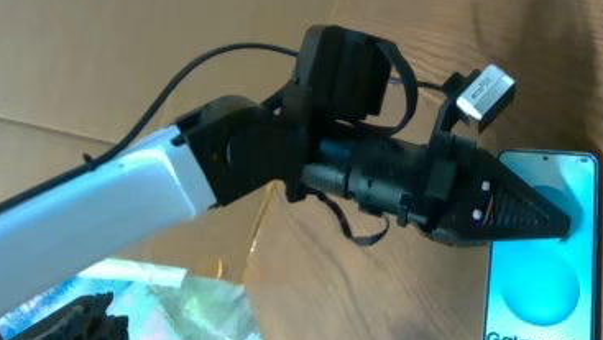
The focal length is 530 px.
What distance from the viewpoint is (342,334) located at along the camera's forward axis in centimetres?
64.4

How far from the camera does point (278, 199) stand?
0.953 m

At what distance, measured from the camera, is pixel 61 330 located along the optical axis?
0.089 metres

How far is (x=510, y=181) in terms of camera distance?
360mm

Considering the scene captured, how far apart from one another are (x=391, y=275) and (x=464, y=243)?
0.700 feet

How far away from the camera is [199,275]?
102.7 centimetres

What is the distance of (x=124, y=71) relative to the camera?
866 mm

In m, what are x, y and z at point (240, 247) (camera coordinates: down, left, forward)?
(0.142, 0.109, 1.028)

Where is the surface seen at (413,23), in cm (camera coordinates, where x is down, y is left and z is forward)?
(-18.4, -14.1, 64.9)

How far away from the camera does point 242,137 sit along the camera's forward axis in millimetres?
360

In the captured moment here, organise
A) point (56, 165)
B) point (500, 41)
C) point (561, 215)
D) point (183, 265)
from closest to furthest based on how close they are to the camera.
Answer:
1. point (561, 215)
2. point (500, 41)
3. point (56, 165)
4. point (183, 265)

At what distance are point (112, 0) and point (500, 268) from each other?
697mm

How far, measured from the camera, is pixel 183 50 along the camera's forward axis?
0.876 meters

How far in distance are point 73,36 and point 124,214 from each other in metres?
0.580

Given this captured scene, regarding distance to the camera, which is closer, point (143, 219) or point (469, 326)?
point (143, 219)

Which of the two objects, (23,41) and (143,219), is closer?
(143,219)

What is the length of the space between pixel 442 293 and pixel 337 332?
0.204 meters

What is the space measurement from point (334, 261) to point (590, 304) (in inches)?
15.58

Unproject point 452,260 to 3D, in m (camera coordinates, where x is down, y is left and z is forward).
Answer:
(0.083, -0.139, 0.485)

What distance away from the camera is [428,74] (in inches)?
23.27

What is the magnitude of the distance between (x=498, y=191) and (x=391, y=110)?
305 millimetres

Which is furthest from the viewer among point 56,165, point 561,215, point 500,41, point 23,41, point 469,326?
point 56,165

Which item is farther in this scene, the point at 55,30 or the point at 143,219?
the point at 55,30
